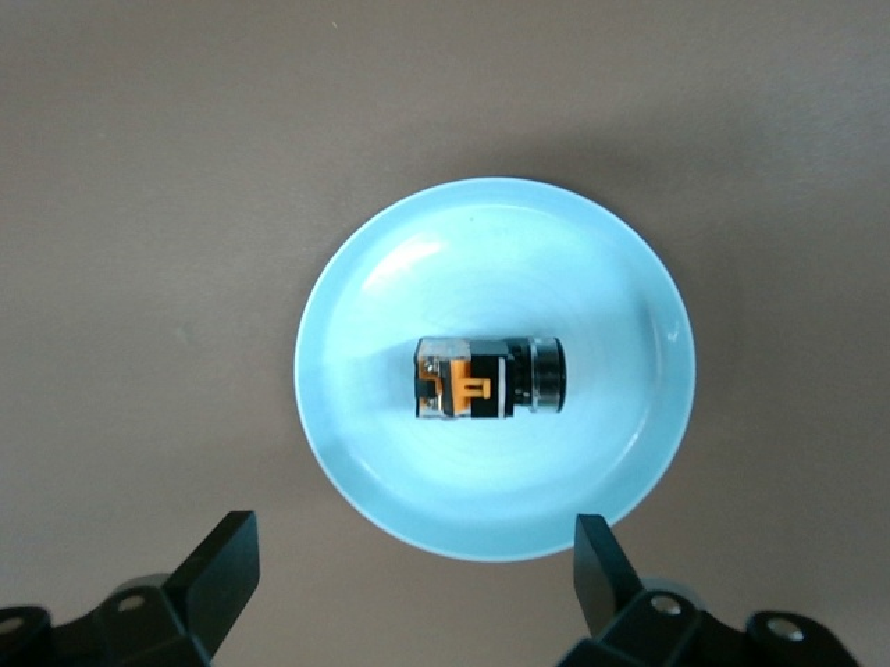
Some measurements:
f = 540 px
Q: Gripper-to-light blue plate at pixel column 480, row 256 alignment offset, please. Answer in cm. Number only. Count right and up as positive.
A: [2.5, 9.3]
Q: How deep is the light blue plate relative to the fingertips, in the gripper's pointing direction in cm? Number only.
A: 9.6
